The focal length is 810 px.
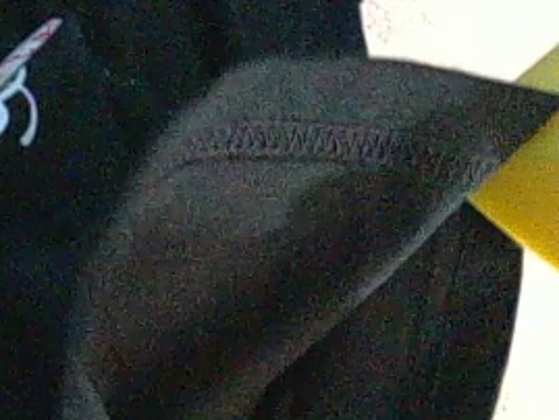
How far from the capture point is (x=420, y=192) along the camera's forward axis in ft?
0.537

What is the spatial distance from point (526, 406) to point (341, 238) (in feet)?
1.095

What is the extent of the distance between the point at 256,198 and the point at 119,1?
183 millimetres

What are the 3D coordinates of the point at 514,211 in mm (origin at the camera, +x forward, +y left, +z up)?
(176, -48, -1)

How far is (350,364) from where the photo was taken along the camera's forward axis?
186 mm

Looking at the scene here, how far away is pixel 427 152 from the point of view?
16.1 cm

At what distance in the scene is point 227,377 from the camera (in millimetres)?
169

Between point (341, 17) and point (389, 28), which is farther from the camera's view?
point (389, 28)

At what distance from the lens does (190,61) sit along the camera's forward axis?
325 mm

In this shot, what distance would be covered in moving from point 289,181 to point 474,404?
7.2 centimetres

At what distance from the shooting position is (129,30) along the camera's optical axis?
12.05 inches

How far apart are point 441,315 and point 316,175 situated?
52mm

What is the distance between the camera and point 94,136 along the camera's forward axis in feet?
0.754

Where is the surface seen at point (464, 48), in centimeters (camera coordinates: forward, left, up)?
(53.2, -11.4, 10.0)

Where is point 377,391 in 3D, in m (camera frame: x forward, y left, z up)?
(0.187, -0.022, -0.042)

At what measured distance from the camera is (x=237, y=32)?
1.104ft

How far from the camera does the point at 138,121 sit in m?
0.252

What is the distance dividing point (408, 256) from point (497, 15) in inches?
17.20

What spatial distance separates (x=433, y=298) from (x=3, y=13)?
7.19 inches
